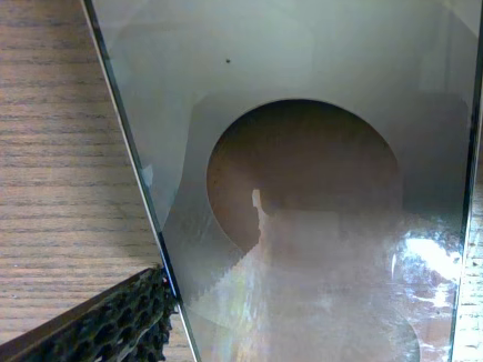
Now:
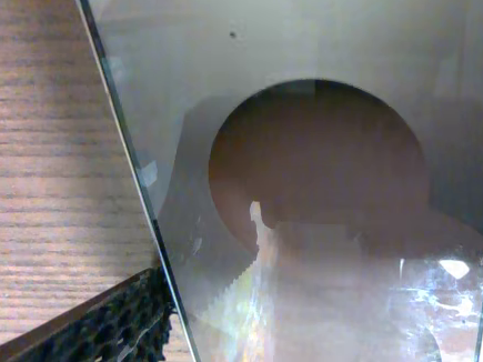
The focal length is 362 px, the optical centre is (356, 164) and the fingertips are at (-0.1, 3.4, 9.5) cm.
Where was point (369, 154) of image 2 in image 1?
[350, 163]
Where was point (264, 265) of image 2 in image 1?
[258, 264]
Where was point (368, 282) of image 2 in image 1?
[351, 277]
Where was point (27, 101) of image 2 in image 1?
[39, 118]
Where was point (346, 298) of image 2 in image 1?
[332, 291]
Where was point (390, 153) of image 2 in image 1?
[369, 162]
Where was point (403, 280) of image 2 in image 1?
[383, 275]
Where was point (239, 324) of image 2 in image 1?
[235, 319]
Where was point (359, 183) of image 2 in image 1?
[342, 189]
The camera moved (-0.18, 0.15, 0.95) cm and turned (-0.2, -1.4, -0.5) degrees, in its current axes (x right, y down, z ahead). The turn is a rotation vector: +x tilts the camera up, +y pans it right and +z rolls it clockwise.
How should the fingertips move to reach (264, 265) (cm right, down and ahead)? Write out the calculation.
In image 1: (258, 264)
Lens distortion: small
Corrected for the turn = (258, 264) rotated by (0.2, 1.4, 0.5) degrees = (267, 261)
Disparity in y = 261 - 265 = -4 px, too small to triangulate
Estimated depth ≈ 9.3 cm
Right of the camera = (x - centre x) · depth / focal length = (264 - 356) · 9.3 / 362 = -2.4 cm
Down from the camera = (y - centre y) · depth / focal length = (265 - 164) · 9.3 / 362 = 2.6 cm
From the fingertips = (right, down, depth) - fingertips = (-2.4, 2.6, 9.3) - (-0.1, 3.4, 9.5) = (-2.3, -0.8, -0.2) cm
Would the fingertips close on that exact spot? maybe
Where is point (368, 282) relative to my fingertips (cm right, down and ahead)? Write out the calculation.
In image 1: (351, 277)
Lens distortion: small
Corrected for the turn = (351, 277) rotated by (0.2, 1.4, 0.5) degrees = (359, 276)
Disparity in x = 359 - 368 = -9 px, too small to triangulate
Estimated depth ≈ 9.5 cm
Right of the camera = (x - centre x) · depth / focal length = (368 - 356) · 9.5 / 362 = 0.3 cm
Down from the camera = (y - centre y) · depth / focal length = (282 - 164) · 9.5 / 362 = 3.1 cm
From the fingertips = (right, down, depth) - fingertips = (0.3, 3.1, 9.5) - (-0.1, 3.4, 9.5) = (0.4, -0.3, 0.0) cm
Would the fingertips close on that exact spot? yes
